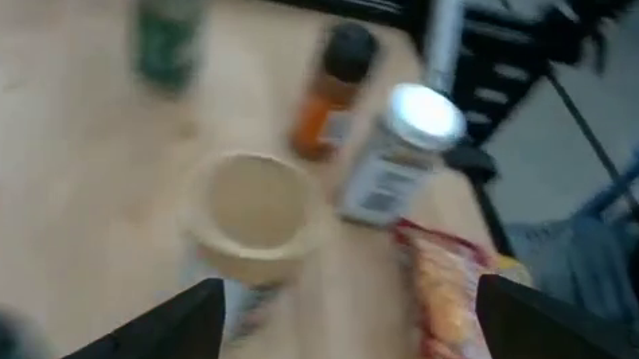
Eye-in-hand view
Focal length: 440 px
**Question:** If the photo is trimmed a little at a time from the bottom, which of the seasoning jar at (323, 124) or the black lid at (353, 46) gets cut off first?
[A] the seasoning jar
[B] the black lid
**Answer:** A

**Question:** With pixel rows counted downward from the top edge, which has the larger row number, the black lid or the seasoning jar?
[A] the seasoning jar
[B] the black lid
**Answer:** A

